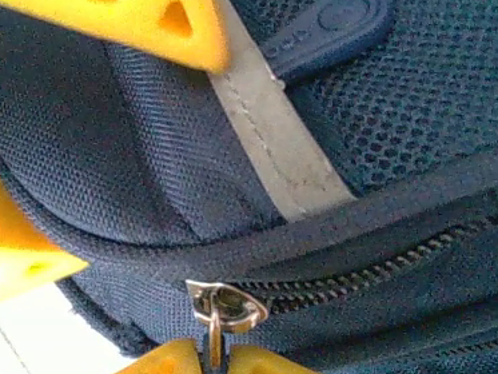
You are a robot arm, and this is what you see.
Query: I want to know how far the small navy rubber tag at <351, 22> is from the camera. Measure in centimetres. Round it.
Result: 8cm.
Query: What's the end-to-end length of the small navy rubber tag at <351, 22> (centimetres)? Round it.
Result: Looks like 2cm.
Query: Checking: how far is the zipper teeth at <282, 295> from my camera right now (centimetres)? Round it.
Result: It's about 8cm away.
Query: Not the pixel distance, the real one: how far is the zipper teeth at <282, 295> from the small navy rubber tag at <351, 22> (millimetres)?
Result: That's roughly 43mm.
